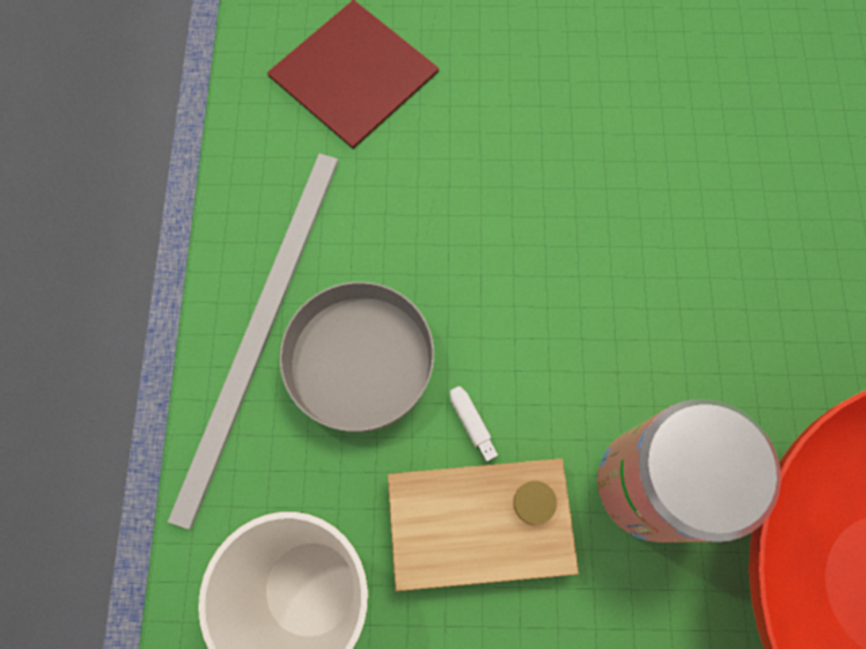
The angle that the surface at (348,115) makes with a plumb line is 90 degrees.
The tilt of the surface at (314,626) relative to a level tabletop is 1 degree.
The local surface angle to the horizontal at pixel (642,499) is 89 degrees.
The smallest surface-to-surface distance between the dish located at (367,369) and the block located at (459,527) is 3 cm.
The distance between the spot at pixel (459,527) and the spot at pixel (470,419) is 7 cm.
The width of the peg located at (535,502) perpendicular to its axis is 3 cm.
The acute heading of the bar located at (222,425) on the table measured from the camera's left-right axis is 72 degrees.
